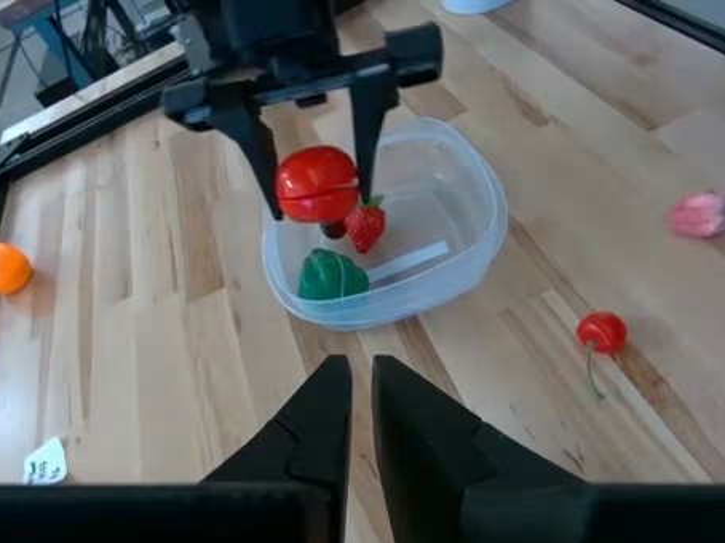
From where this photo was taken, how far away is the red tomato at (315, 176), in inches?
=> 11
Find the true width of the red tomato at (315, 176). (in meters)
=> 0.05
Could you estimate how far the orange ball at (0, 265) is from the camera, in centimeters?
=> 52
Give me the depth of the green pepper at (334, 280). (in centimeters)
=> 36
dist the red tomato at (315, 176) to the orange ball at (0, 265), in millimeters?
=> 395
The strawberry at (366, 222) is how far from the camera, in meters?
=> 0.39
